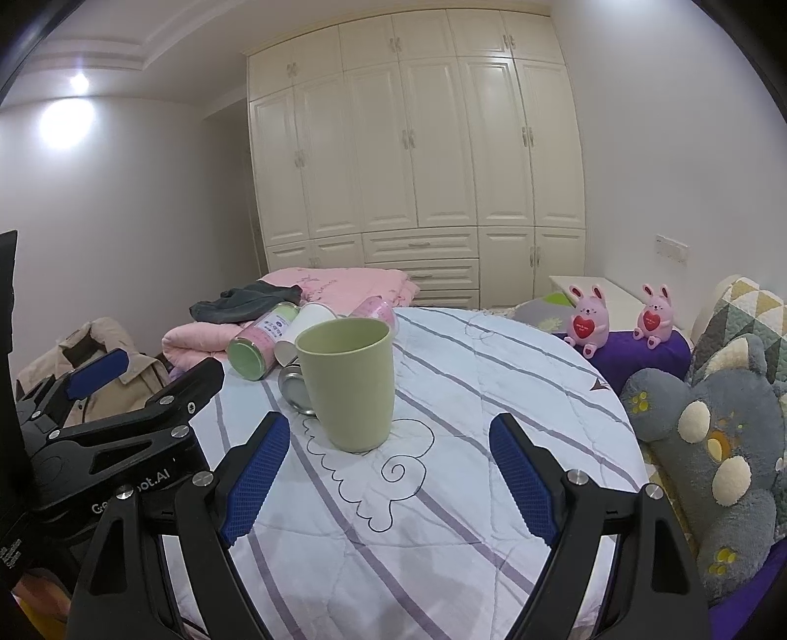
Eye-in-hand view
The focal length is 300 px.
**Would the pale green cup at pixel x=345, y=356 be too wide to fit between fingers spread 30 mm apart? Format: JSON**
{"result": true}

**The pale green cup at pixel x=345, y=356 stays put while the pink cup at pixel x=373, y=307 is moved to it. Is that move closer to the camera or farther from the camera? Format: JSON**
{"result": "closer"}

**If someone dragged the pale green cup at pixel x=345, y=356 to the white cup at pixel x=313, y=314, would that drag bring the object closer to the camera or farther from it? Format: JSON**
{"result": "farther"}

